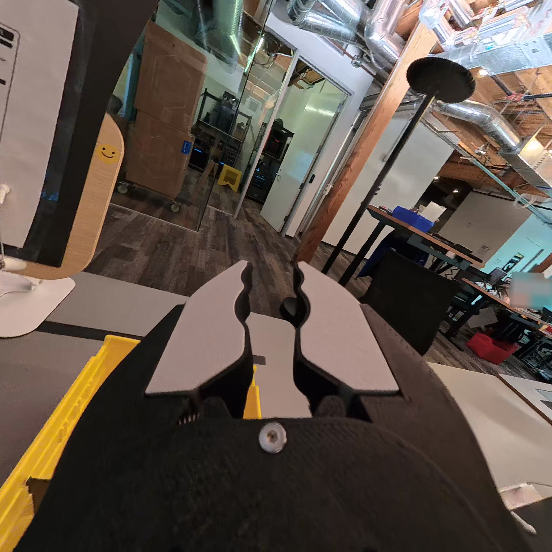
Question: Can you tell how far the wooden post at [367, 143] is from the camera? Answer in a sentence.
Answer: The wooden post at [367, 143] sits about 2.54 m away.

Question: Which lies at a shorter distance from the camera: the white stand at [26, 301] or point [249, 22]? Answer in a sentence.
Answer: The white stand at [26, 301] is closest.

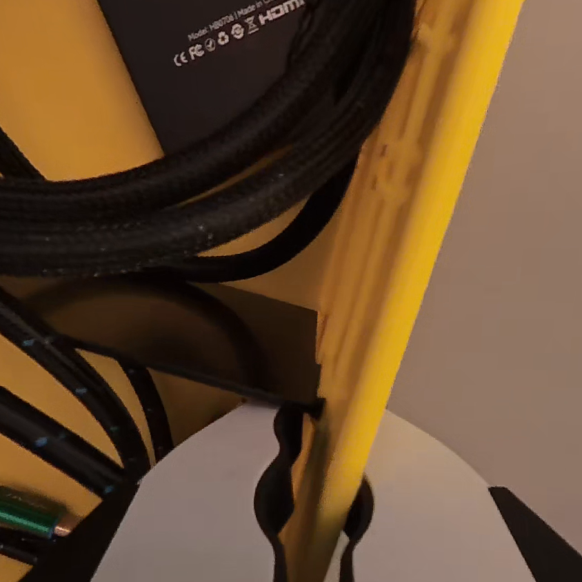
Question: Can you tell how far point [525, 13] is from the camera? Answer in a sentence.
Answer: Point [525, 13] sits about 0.16 m away.

Question: Which lies at a shorter distance from the camera: point [501, 530] or point [229, 263]? Answer in a sentence.
Answer: Point [501, 530] is closest.

